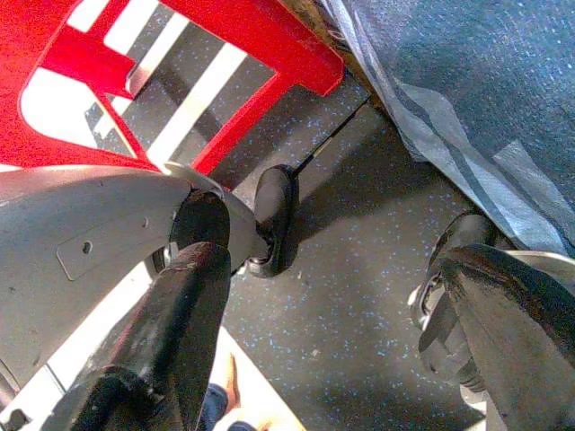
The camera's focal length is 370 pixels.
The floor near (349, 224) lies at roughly 62.1 cm from the camera.
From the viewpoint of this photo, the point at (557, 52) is 13.1 cm away.
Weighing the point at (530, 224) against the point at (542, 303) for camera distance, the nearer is the point at (542, 303).
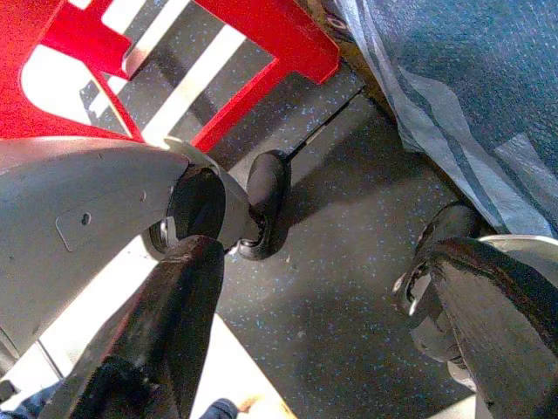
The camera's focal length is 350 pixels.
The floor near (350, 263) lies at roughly 62.0 cm from the camera.
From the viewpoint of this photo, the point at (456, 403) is 58.0 cm away.
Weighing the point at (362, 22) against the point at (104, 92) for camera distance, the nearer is the point at (362, 22).
